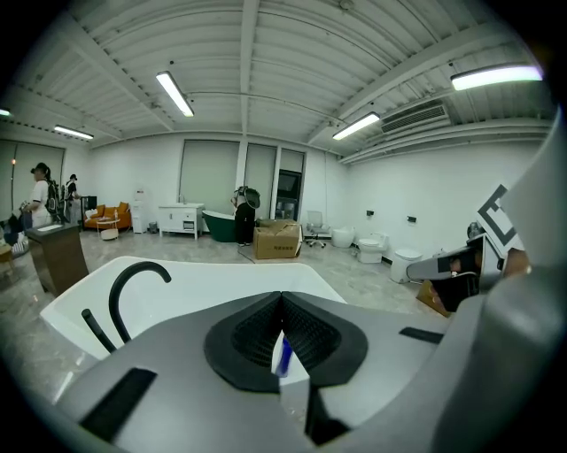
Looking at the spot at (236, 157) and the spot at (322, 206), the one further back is the spot at (322, 206).
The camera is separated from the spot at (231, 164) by 332 cm.
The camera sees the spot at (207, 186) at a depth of 328 cm.
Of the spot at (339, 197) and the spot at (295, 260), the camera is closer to the spot at (295, 260).
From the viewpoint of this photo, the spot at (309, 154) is 366 cm away.
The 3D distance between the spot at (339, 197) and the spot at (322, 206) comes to 69 cm.
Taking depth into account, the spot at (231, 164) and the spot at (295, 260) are 301 cm apart.
